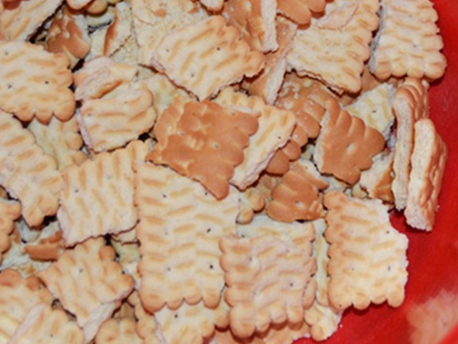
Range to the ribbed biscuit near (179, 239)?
47.5 centimetres

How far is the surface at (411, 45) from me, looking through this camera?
50.5 centimetres

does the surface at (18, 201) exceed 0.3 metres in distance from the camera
Yes

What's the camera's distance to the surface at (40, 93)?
48.6 centimetres

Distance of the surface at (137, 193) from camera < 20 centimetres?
No

